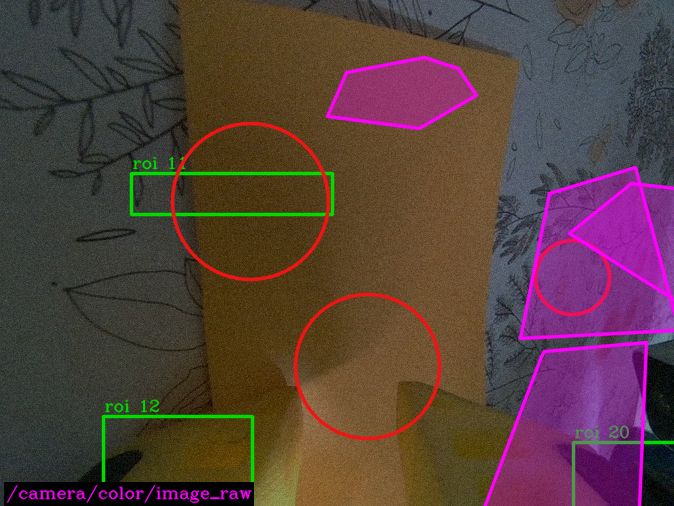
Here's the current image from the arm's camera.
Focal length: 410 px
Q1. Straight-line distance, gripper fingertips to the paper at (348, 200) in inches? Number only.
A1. 1.8

